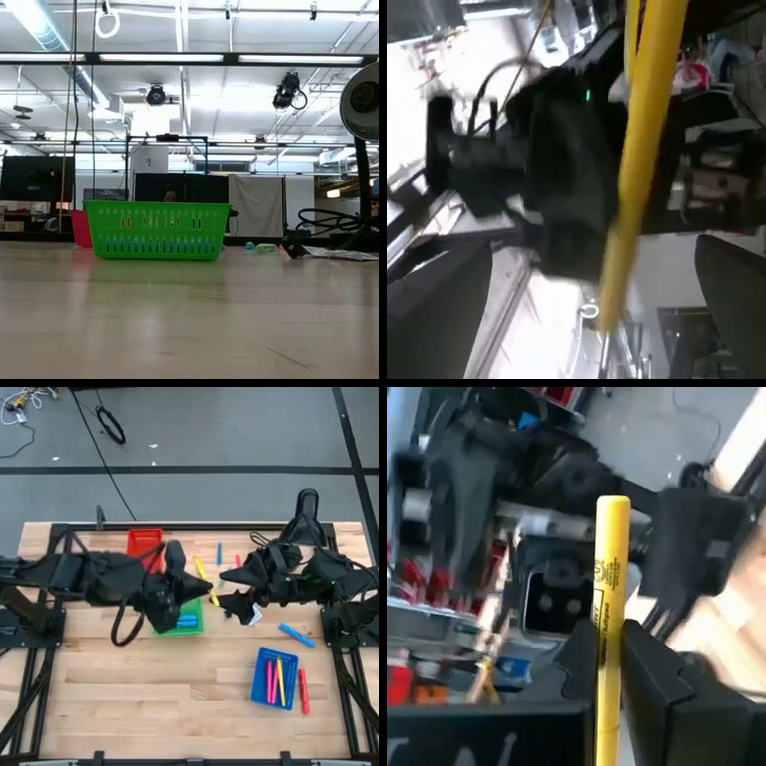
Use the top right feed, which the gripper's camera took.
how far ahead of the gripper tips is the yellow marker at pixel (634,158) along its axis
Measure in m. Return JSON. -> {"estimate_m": 0.012}
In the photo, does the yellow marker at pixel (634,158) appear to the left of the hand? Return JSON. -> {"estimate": false}
